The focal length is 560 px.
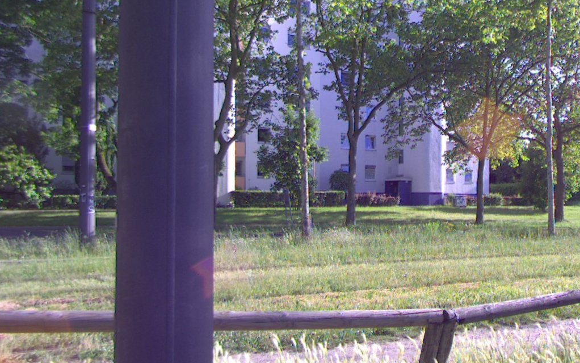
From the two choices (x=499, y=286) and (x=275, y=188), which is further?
(x=275, y=188)

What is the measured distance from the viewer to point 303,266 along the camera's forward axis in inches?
410

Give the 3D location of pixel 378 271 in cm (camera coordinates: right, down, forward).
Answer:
(147, 143, 913)

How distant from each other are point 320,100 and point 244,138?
7931mm

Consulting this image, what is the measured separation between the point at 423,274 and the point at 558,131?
96.4 feet

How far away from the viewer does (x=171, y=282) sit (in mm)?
8113

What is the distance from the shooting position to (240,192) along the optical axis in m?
41.8

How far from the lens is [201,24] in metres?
2.10

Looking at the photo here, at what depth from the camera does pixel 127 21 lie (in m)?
1.95

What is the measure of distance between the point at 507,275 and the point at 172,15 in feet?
26.4

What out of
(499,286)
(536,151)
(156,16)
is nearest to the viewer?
(156,16)

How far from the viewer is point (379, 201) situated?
47.1 metres

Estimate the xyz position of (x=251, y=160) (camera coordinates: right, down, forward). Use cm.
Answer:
(-305, -165, 4752)

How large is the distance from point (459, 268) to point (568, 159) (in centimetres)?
3368

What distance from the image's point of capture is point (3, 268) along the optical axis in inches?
400

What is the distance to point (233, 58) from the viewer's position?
22.1 metres

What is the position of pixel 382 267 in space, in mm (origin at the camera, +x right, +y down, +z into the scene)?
(1547, 1394, 9221)

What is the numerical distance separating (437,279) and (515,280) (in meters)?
1.21

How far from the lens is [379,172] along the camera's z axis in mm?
53026

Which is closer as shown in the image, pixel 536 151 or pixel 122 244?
pixel 122 244

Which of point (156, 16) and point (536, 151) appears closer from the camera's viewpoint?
point (156, 16)

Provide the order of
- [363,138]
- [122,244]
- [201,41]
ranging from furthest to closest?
[363,138], [122,244], [201,41]

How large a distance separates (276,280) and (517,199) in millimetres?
51711
